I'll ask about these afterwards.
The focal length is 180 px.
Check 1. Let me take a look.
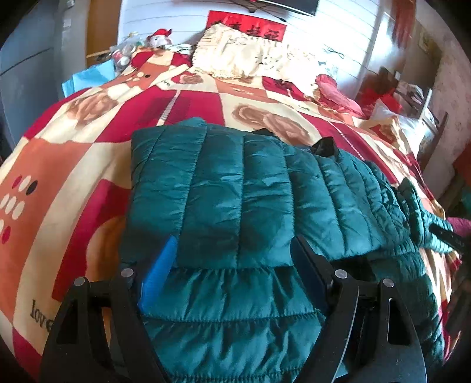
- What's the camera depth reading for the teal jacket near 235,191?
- The camera is separated from the teal jacket near 235,191 by 6.1 inches.
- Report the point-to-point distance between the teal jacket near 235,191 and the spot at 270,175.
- Straight-line distance, the teal jacket near 235,191 to the spot at 270,175: 1.6 inches.
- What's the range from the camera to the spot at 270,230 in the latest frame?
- The distance from the camera to the spot at 270,230 in the latest frame is 5.5 inches.
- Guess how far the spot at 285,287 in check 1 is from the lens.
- The distance between the lens and the spot at 285,287 in check 1 is 5.1 inches.
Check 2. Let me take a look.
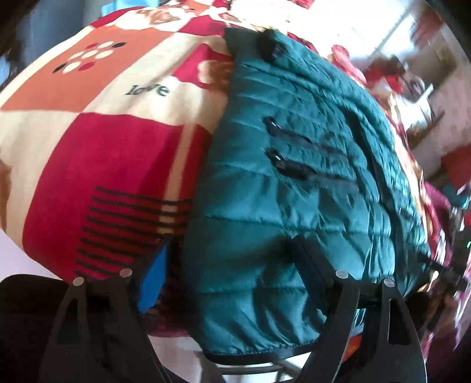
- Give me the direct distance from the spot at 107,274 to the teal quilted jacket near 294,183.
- The actual distance between the spot at 107,274 and the teal quilted jacket near 294,183 is close to 6.2 inches.
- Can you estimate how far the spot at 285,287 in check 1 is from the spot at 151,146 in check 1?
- A string stretched from the spot at 151,146 in check 1 to the spot at 285,287 in check 1 would measure 7.4 inches.
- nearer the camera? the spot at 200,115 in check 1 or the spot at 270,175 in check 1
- The nearer to the camera, of the spot at 200,115 in check 1 and the spot at 270,175 in check 1, is the spot at 270,175 in check 1.
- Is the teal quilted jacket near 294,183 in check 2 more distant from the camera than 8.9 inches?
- No
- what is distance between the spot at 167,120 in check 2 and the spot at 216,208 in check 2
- The direct distance between the spot at 167,120 in check 2 and the spot at 216,208 in check 2 works out to 4.3 inches.
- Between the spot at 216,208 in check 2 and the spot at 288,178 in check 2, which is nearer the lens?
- Between the spot at 288,178 in check 2 and the spot at 216,208 in check 2, the one closer to the camera is the spot at 216,208 in check 2.
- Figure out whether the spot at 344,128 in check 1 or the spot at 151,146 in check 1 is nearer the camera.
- Of the spot at 151,146 in check 1 and the spot at 344,128 in check 1, the lower depth value goes to the spot at 151,146 in check 1.
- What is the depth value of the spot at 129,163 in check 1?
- The distance between the lens and the spot at 129,163 in check 1 is 9.1 inches.
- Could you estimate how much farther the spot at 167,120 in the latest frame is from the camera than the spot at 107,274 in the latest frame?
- The depth of the spot at 167,120 in the latest frame minus the depth of the spot at 107,274 in the latest frame comes out to 2.6 inches.
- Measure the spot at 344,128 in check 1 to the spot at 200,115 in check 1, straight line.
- Straight-line distance, the spot at 344,128 in check 1 to the spot at 200,115 in check 1: 19.3 inches.
